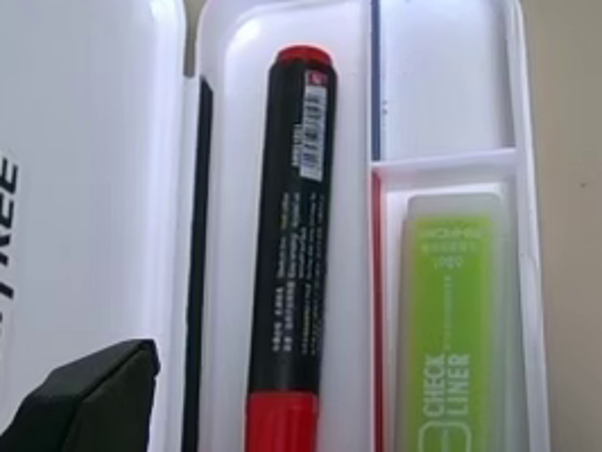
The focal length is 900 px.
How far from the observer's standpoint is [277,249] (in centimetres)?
22.2

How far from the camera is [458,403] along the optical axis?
0.200 meters

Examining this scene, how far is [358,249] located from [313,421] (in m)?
0.046

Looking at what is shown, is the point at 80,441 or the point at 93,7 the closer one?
the point at 80,441

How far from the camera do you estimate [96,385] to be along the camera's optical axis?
0.104m

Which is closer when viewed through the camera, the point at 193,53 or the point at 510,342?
the point at 510,342

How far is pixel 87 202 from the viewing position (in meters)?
0.219

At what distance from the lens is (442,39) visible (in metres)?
0.247

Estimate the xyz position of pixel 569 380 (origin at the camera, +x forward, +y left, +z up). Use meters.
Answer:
(0.207, -0.064, -0.037)

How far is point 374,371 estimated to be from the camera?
211 mm

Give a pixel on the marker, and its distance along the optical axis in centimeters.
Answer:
[288, 285], 21.8 centimeters

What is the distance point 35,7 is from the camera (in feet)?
0.720

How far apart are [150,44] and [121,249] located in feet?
0.193

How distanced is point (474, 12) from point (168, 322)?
0.117m

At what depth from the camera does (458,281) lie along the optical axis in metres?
0.211

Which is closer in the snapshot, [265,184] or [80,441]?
[80,441]

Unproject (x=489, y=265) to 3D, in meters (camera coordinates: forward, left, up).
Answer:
(0.212, -0.045, -0.010)
